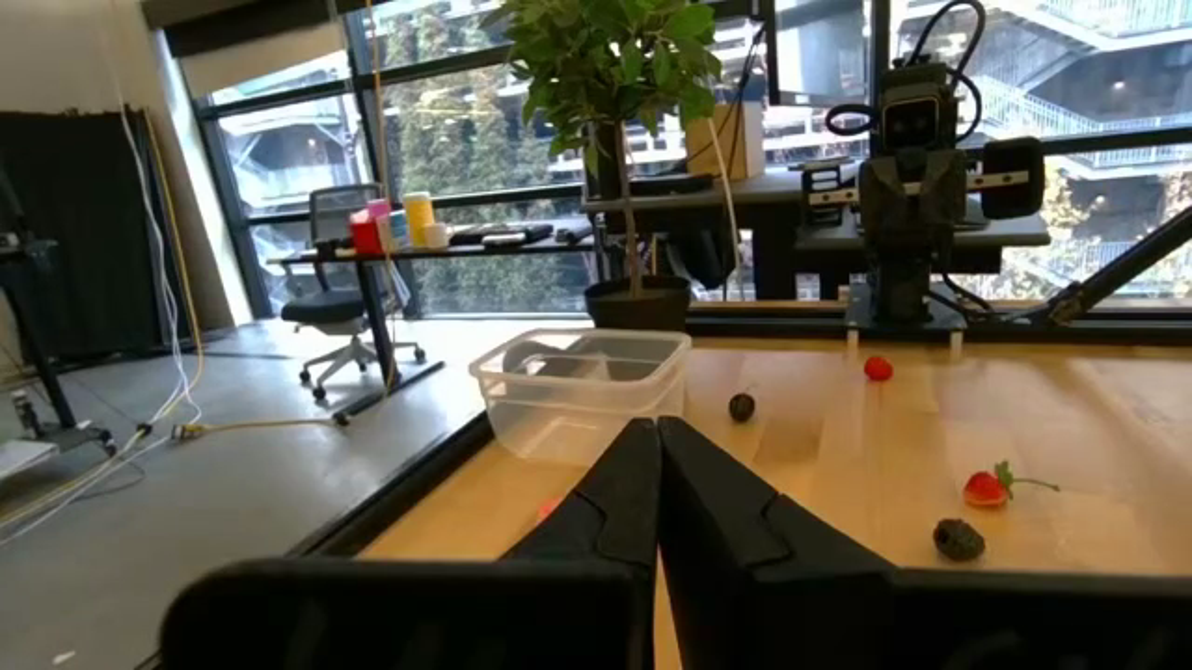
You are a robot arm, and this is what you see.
est. distance the box at pixel (x=572, y=380) to the strawberry at pixel (x=988, y=490):
293 millimeters
